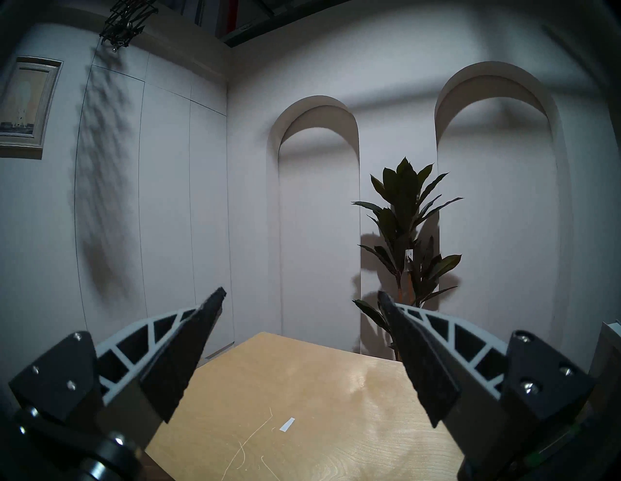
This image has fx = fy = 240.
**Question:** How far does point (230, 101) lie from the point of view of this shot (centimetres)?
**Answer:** 208

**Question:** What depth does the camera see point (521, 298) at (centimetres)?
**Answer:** 129

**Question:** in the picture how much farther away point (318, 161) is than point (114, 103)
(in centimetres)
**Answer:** 68

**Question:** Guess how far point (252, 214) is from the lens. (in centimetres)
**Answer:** 204

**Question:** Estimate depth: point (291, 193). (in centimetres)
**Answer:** 206

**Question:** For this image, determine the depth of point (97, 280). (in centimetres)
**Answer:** 121

